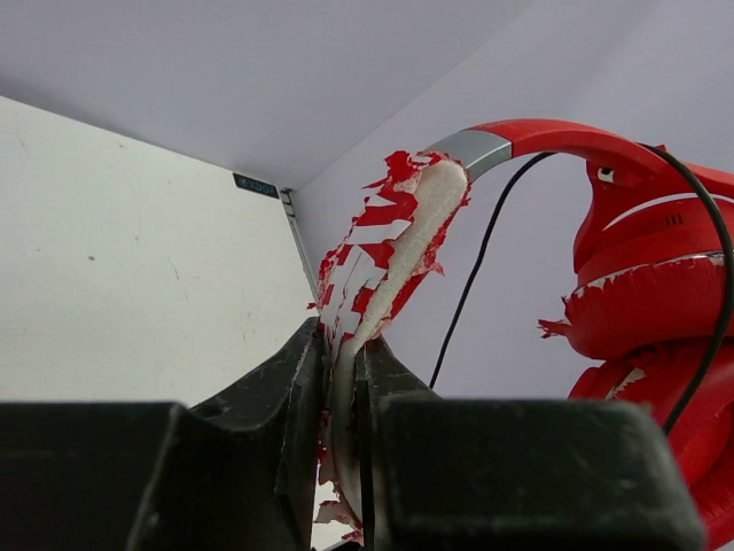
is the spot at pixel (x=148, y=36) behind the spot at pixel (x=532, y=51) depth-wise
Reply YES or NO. NO
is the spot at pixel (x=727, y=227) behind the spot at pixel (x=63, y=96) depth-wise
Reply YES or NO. NO
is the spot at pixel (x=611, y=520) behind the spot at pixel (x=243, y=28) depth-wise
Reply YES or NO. NO
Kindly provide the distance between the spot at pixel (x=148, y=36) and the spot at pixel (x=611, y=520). 0.665 m
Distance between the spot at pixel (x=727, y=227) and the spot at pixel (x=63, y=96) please 0.703 m
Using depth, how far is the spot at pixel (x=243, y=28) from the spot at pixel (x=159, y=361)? 0.438 m
